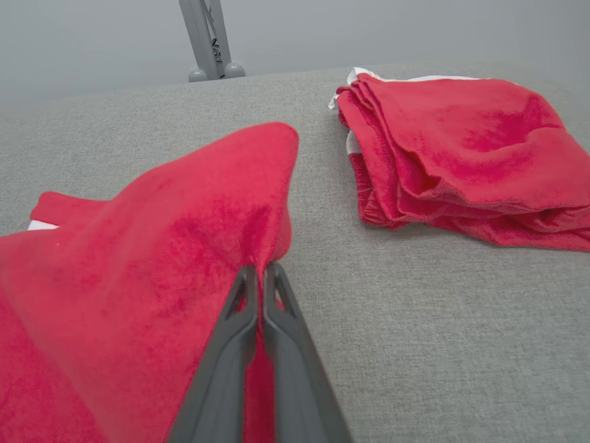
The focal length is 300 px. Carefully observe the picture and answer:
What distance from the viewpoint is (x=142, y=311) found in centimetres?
13.5

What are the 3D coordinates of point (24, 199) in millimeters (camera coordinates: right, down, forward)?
(-223, -19, 222)

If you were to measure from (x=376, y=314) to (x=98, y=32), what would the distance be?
0.629m

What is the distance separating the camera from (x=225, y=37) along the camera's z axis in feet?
1.728

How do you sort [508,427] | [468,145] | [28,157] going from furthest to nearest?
[28,157], [468,145], [508,427]

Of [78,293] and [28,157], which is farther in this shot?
[28,157]

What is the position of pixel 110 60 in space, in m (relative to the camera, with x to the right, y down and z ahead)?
(-0.347, -0.305, 0.528)

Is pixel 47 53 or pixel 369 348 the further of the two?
pixel 47 53

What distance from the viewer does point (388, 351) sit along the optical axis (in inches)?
6.46

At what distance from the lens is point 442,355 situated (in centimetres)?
16.2

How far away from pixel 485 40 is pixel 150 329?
26.24 inches

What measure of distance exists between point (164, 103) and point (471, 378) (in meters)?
0.332

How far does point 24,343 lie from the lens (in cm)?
14.3

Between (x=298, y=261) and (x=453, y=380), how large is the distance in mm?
97

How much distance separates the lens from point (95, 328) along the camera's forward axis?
137 millimetres

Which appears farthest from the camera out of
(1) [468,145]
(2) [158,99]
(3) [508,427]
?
(2) [158,99]

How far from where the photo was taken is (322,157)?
0.241m

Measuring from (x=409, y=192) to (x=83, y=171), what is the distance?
251mm

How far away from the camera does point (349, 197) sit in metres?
0.218

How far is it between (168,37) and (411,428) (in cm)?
62.3

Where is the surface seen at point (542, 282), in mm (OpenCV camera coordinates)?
(136, 33, 181)

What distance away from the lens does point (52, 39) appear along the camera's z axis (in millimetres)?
482
